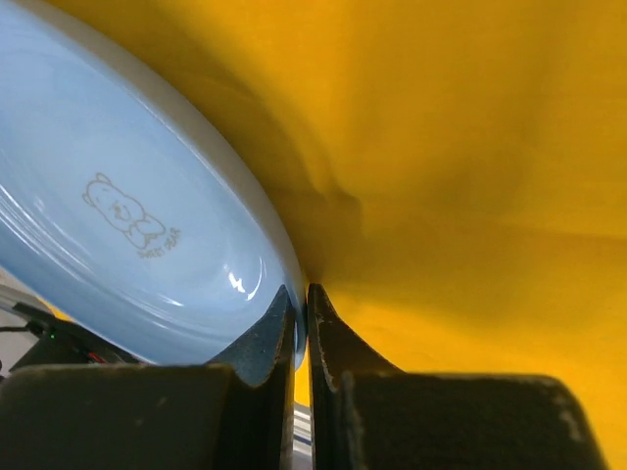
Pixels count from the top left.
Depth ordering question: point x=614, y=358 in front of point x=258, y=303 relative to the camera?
yes
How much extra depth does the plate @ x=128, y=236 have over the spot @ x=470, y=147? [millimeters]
97 mm
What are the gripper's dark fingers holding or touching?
The rim of a pale blue dish.
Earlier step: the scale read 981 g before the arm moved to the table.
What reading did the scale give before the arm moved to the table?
The scale read 981 g.
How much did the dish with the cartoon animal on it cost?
Can't tell from the photo.
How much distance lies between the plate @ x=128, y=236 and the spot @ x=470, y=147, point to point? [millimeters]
157 mm
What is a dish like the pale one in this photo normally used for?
It is normally used for holding or serving food.
